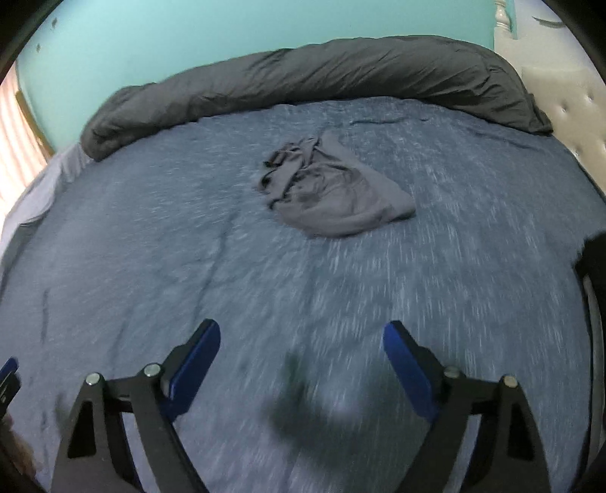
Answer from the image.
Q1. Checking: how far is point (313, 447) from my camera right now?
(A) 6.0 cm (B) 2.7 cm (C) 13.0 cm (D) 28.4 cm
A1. (C)

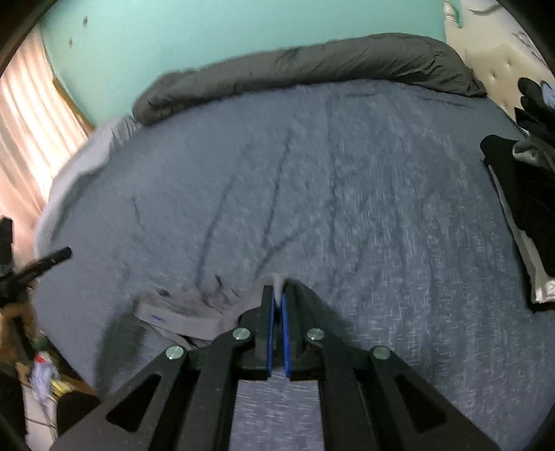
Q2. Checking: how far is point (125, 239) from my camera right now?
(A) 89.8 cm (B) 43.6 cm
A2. (B)

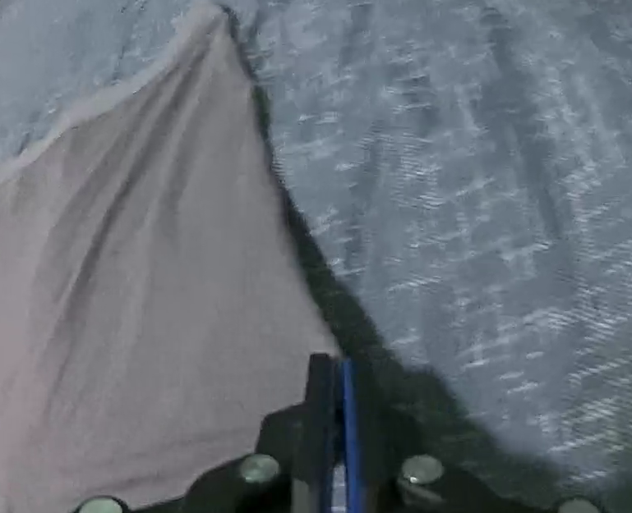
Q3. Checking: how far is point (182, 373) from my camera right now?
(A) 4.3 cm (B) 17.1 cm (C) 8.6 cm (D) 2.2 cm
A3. (B)

